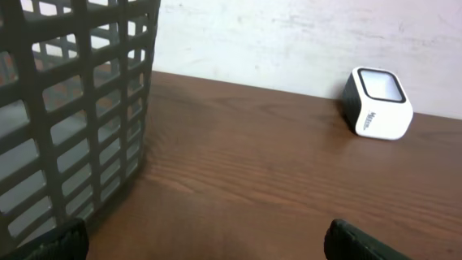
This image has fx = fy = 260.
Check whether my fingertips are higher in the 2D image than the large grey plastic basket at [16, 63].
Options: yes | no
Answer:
no
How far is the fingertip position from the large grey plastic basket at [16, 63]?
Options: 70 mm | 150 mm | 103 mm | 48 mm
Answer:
103 mm
